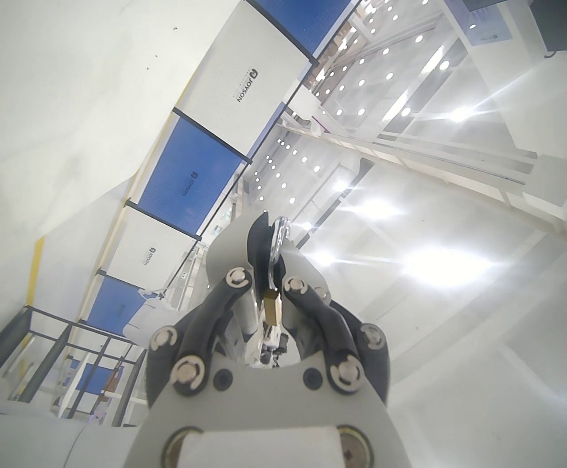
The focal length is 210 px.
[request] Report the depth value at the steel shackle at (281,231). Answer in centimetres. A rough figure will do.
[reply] 12 centimetres
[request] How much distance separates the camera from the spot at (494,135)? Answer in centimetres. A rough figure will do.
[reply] 314 centimetres
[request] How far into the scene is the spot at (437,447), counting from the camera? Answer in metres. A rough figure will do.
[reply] 3.46 metres
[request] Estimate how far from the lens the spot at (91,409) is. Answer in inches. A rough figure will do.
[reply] 138 inches
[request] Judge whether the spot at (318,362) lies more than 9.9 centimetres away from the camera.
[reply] nope
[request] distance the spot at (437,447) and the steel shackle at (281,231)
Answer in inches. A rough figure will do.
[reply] 235 inches
